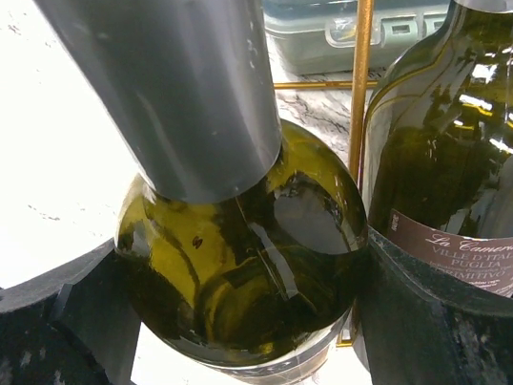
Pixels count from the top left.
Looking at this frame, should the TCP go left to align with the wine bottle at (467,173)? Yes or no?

No.

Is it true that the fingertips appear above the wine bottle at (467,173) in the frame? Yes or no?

No.

